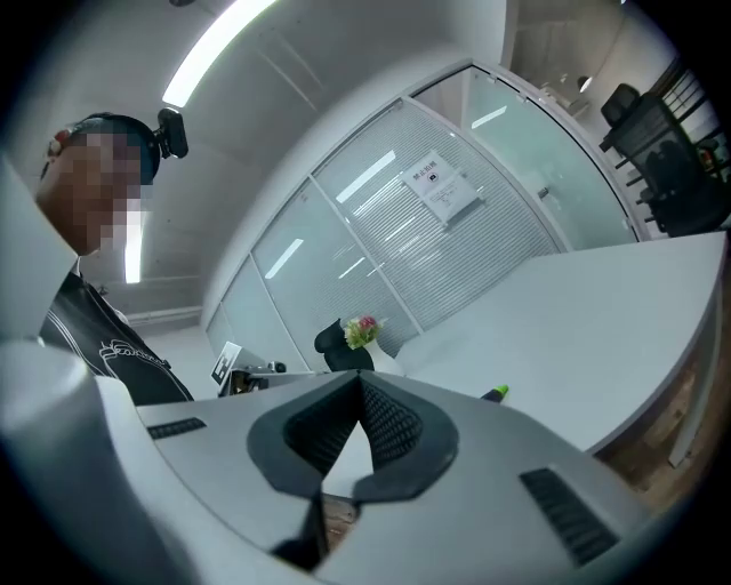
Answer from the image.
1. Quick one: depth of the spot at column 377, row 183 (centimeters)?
120.1 cm
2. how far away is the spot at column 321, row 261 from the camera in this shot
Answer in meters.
1.436 m
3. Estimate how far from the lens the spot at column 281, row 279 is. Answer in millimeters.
1635 mm
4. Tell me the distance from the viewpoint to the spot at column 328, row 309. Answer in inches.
56.7 in
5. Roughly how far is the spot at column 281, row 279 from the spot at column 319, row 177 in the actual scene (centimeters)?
104.3 cm
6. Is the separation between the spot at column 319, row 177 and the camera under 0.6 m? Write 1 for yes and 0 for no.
0
